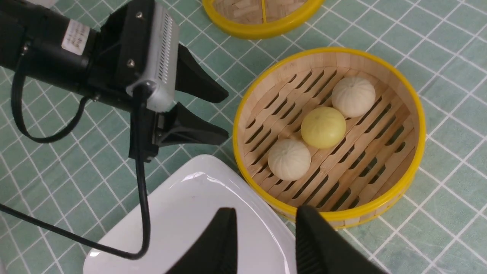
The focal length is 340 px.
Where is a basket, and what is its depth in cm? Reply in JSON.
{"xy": [357, 179], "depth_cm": 41.3}
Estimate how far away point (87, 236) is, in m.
0.498
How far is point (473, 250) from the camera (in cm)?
37.7
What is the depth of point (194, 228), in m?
0.459
